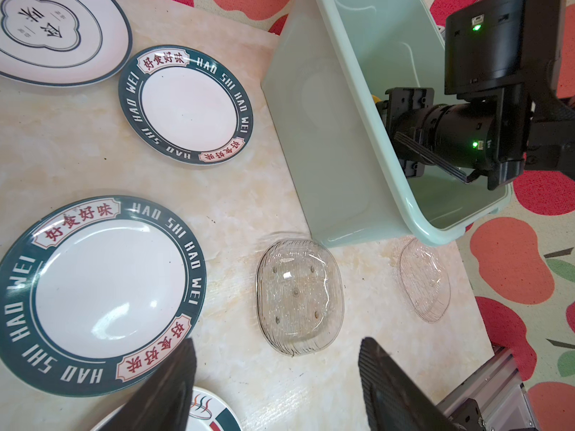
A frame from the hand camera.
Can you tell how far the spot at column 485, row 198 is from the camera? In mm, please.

About 341 mm

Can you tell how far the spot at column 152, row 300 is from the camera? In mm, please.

About 268 mm

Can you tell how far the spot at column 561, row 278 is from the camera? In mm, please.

About 522 mm

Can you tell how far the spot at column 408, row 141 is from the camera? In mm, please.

About 272 mm

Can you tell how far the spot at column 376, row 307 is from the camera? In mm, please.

About 431 mm

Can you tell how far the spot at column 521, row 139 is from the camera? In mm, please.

About 198 mm

